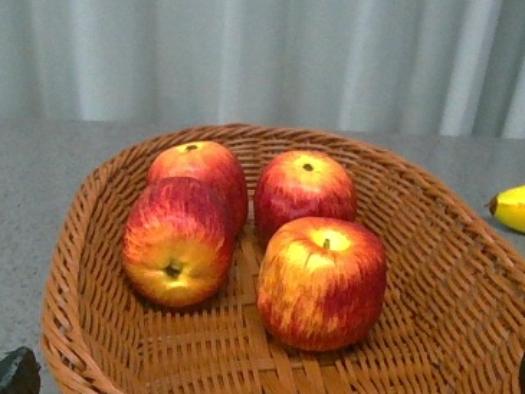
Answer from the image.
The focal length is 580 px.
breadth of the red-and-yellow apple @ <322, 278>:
65 mm
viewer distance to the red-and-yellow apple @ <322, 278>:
278 mm
